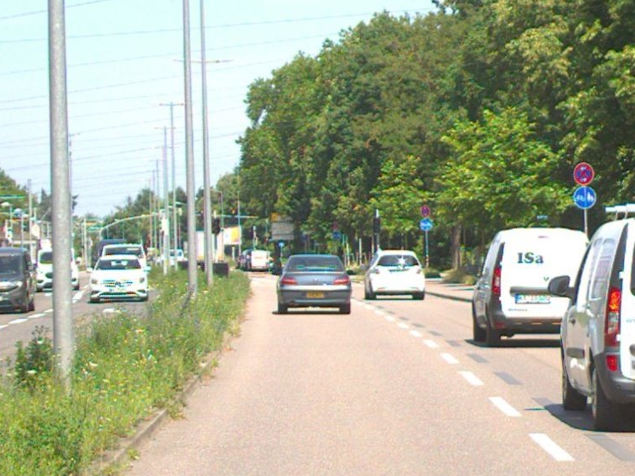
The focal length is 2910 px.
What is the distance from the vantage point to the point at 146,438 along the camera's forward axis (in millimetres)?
21370

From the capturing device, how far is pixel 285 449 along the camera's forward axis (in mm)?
21945

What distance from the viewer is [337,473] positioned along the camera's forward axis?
19432mm

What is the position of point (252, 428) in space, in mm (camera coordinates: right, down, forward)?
(-546, 1600, 24605)

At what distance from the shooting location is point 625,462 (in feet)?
66.4

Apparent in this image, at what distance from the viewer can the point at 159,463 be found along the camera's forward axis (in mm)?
20210

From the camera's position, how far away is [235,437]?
23.4 meters

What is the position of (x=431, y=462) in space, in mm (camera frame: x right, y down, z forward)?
(793, 1553, 20242)

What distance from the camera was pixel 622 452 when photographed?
69.4ft

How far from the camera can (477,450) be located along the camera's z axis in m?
21.6

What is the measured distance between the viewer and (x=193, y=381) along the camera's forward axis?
93.5 ft

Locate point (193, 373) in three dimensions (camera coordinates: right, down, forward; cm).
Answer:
(-126, 137, 2984)
